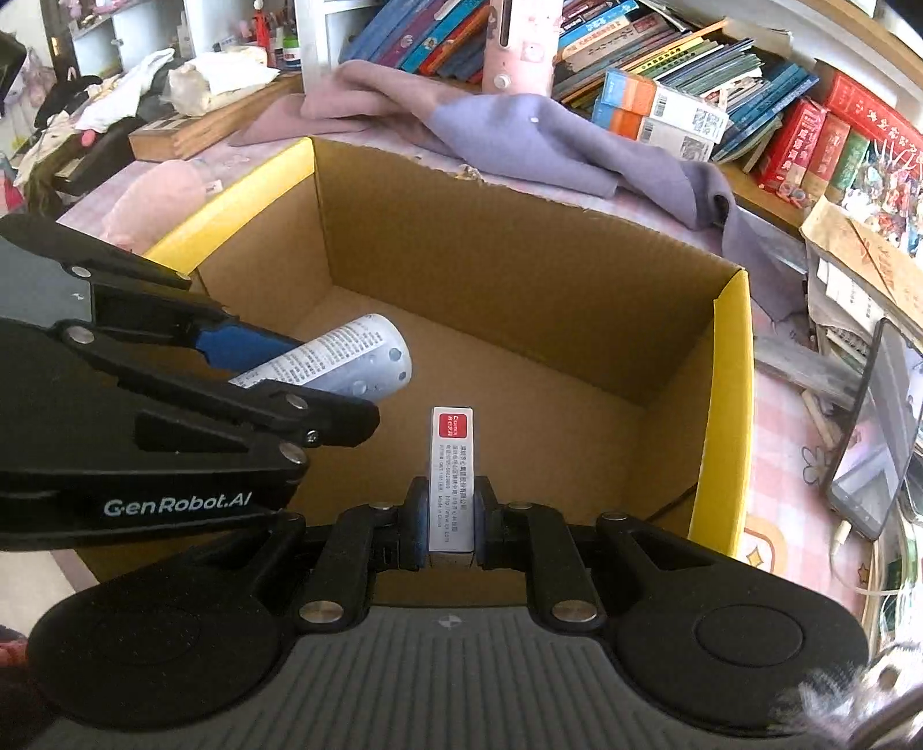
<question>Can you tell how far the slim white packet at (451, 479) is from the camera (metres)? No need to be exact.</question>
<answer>around 0.13 metres</answer>
